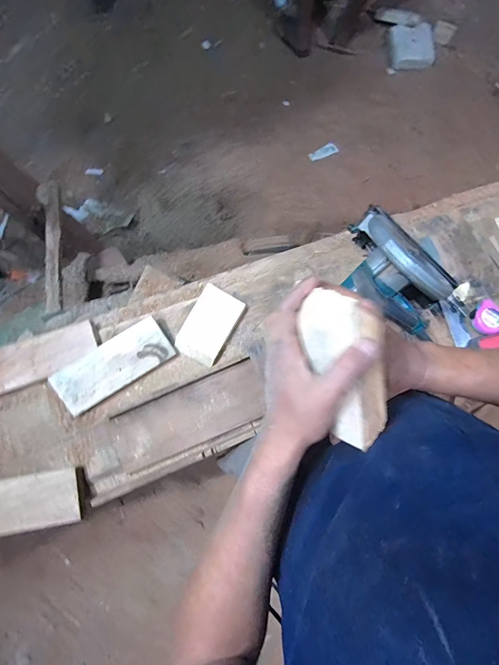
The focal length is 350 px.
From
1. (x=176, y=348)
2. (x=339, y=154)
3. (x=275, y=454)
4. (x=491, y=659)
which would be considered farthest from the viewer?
(x=339, y=154)

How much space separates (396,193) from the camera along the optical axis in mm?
1708

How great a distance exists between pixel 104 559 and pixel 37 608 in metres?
0.293

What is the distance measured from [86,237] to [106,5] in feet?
5.437

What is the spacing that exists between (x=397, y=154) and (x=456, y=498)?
214.0cm

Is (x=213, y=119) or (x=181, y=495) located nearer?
(x=181, y=495)

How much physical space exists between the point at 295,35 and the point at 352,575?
8.090 ft

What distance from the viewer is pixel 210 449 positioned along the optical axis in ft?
2.386

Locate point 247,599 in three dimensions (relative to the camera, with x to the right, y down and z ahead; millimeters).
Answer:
(-2, 239, 306)

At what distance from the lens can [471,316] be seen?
783 millimetres

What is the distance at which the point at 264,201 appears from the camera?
1872 millimetres

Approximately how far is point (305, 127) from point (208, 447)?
1972 millimetres

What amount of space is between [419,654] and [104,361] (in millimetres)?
784

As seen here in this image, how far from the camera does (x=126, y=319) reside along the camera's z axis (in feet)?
2.908

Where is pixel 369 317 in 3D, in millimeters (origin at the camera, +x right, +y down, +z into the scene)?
(99, -12, 286)

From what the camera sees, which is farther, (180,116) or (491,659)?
(180,116)

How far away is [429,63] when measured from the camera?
1.862m

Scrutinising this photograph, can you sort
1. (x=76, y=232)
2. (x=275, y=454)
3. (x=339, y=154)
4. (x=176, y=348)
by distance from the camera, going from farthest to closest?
(x=339, y=154) > (x=76, y=232) > (x=176, y=348) > (x=275, y=454)

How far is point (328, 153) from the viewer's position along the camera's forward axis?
1.831 metres

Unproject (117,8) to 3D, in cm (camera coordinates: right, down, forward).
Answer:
(-77.2, -189.1, 206.5)

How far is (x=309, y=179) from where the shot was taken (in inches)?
73.50

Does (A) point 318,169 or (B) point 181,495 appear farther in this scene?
(A) point 318,169

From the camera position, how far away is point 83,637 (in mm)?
1331
